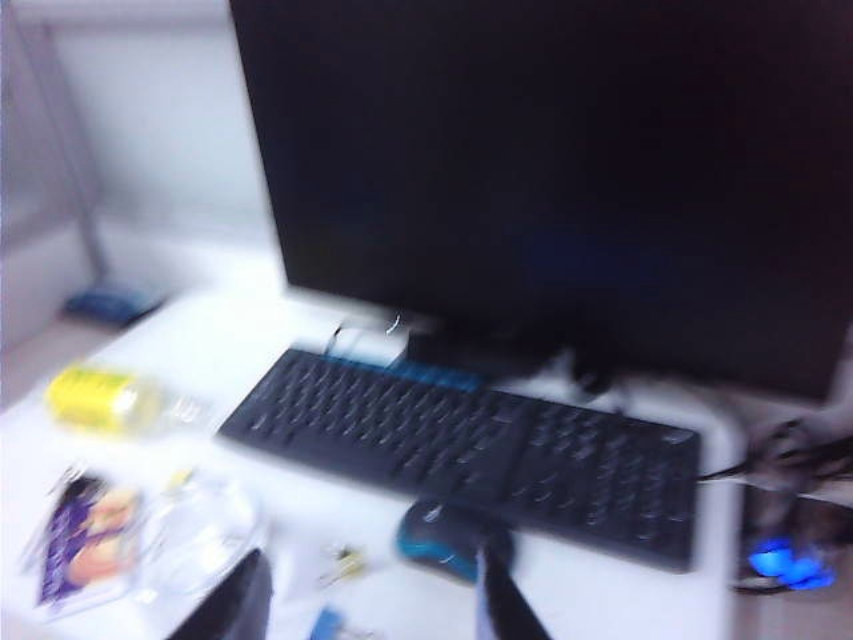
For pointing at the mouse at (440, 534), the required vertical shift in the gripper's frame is down.
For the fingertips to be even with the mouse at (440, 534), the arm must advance 24.3 cm.
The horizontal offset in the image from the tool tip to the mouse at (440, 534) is 0.9 cm right.
